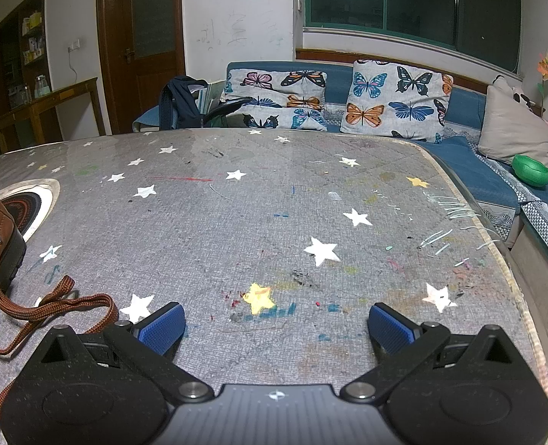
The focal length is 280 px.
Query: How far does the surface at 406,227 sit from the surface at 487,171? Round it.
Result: about 53 in
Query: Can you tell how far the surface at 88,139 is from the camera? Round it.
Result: about 19 in
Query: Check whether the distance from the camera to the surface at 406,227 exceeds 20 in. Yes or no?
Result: no
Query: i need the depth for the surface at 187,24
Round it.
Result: about 63 in
